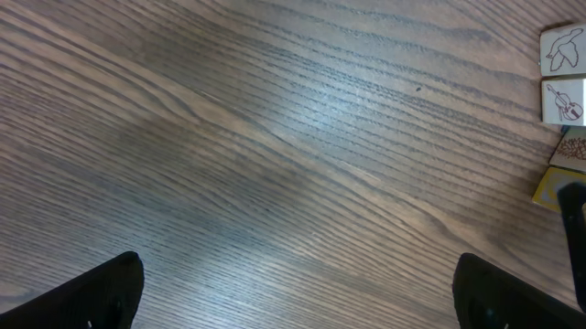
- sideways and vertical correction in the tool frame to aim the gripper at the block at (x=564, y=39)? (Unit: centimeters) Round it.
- Right: 17 cm / up: 6 cm.
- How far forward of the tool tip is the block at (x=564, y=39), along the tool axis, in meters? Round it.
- 0.13 m.
